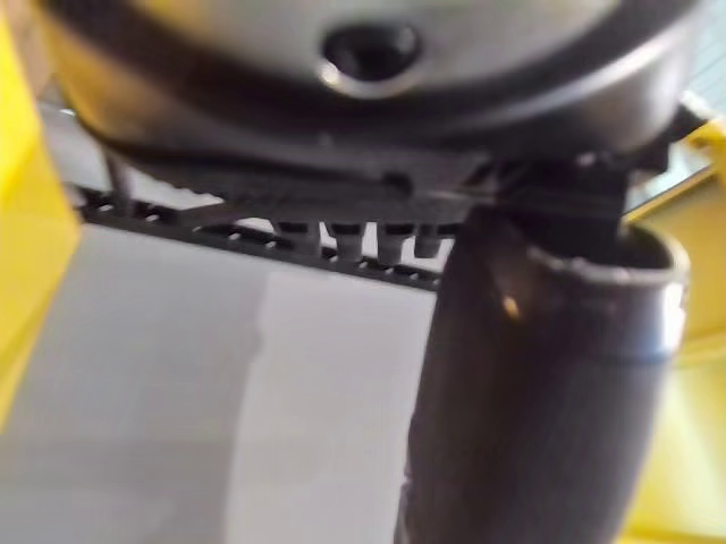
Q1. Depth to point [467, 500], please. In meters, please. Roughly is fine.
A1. About 0.06 meters.

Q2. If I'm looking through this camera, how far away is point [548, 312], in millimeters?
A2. About 45 millimeters.

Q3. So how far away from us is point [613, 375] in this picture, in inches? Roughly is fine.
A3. About 2 inches.

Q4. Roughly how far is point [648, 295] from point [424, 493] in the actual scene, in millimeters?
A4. About 58 millimeters.

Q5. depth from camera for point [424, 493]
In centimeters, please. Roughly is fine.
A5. About 7 centimeters.

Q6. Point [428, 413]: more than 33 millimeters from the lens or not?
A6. Yes.

